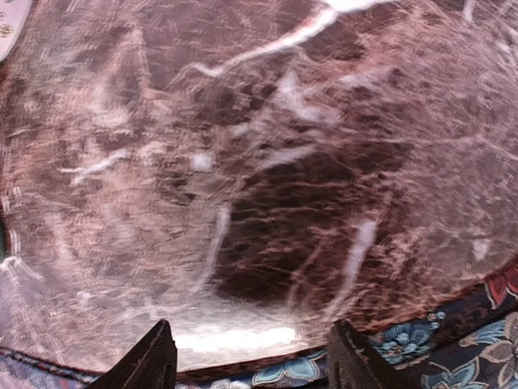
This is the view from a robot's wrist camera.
* **sideways alignment to the floral cloth at (463, 346) (centimeters; positive means left):** -8
